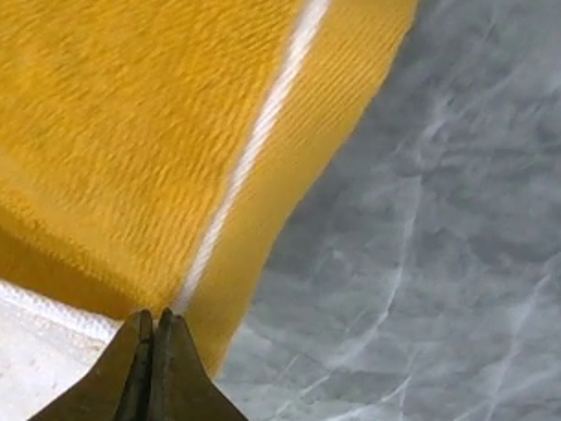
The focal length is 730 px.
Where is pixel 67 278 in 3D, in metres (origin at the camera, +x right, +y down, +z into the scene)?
(-0.052, 0.017, 0.171)

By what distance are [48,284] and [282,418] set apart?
0.282 ft

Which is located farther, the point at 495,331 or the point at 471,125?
the point at 495,331

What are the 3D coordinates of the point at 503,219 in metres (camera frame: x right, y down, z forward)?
(0.049, 0.002, 0.171)

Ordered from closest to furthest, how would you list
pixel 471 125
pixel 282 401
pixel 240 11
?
pixel 240 11, pixel 471 125, pixel 282 401

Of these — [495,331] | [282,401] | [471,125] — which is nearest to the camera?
[471,125]

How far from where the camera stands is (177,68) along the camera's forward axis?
0.145 meters

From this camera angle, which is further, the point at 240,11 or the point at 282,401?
the point at 282,401

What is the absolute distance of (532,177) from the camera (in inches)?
6.45

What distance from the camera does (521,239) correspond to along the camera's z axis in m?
0.173

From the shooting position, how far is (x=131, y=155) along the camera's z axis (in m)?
0.155

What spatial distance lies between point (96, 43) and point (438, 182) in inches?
3.17

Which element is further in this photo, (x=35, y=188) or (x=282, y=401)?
(x=282, y=401)

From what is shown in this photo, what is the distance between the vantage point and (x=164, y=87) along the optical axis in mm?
147

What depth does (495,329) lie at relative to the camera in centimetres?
19.0

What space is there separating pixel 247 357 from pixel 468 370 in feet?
0.194

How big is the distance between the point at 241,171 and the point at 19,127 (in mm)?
51

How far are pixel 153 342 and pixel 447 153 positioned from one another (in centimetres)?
7.8

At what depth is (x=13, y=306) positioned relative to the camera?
202 mm

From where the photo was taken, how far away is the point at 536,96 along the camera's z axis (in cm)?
15.4

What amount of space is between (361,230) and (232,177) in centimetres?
3.8

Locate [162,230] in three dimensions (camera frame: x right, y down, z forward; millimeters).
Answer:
(-27, 5, 162)

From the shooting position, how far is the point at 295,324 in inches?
7.72
